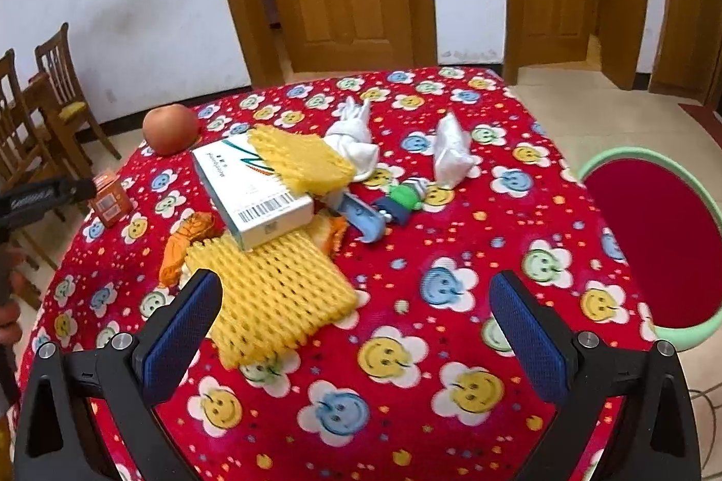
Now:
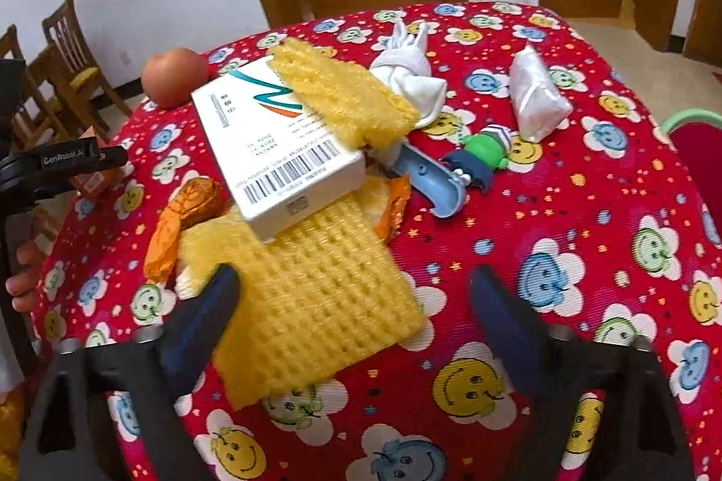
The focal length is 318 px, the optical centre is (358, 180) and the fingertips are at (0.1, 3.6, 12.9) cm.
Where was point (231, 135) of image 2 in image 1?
[227, 181]
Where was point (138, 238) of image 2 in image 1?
[144, 257]
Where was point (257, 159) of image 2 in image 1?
[247, 196]
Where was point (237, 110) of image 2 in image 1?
[229, 166]
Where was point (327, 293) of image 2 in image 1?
[286, 287]
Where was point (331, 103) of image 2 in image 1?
[291, 167]
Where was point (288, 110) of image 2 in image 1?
[264, 170]
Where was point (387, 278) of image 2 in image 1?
[323, 276]
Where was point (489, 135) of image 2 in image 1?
[407, 186]
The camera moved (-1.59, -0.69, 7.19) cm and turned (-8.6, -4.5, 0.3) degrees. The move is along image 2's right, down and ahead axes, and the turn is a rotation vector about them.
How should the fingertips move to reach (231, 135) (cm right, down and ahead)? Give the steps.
Same point in image 1: (227, 181)
Lens distortion: too large to triangulate
Estimated depth ≈ 11.8 cm
Right of the camera ≈ -5.0 cm
Down from the camera ≈ -1.8 cm
From the fingertips = (right, down, depth) − fingertips = (-5.0, -1.8, 11.8) − (0.1, 3.6, 12.9) = (-5.1, -5.4, -1.1) cm
Between the fingers? no
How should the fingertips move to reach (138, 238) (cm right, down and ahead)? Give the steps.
Same point in image 1: (144, 257)
Lens distortion: too large to triangulate
Estimated depth ≈ 18.9 cm
Right of the camera ≈ -16.1 cm
Down from the camera ≈ 4.3 cm
From the fingertips = (right, down, depth) − fingertips = (-16.1, 4.3, 18.9) − (0.1, 3.6, 12.9) = (-16.2, 0.7, 6.0) cm
Between the fingers? no
